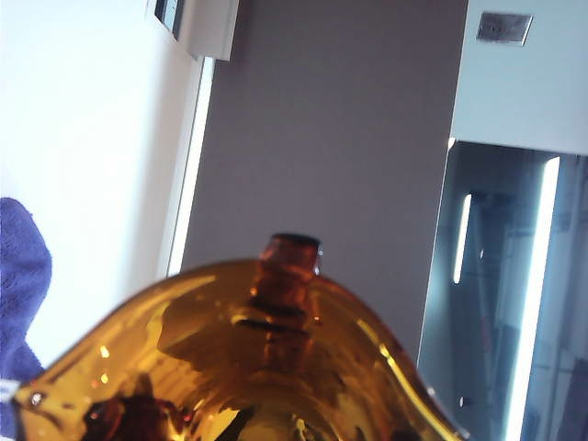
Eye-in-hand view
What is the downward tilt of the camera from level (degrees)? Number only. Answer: 9
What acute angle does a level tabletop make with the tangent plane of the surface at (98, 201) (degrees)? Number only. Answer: 0
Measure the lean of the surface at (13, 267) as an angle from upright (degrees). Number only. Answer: 73
